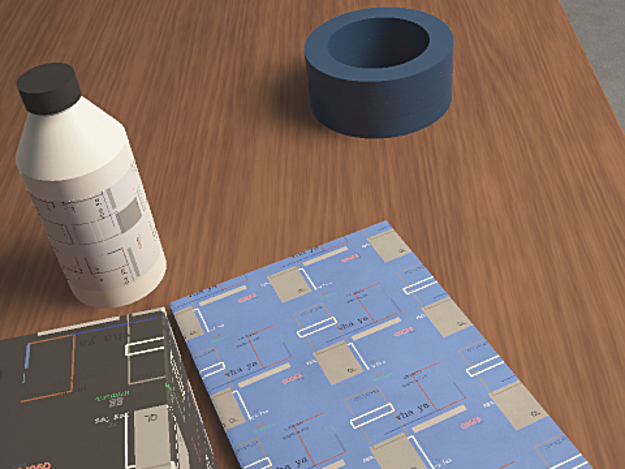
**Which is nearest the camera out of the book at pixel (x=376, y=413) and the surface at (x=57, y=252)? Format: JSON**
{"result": "book at pixel (x=376, y=413)"}

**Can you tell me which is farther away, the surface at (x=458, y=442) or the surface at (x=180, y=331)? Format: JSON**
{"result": "surface at (x=180, y=331)"}

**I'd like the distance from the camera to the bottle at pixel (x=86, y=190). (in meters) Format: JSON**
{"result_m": 0.424}

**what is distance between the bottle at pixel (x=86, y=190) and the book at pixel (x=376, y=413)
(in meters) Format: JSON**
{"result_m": 0.192}

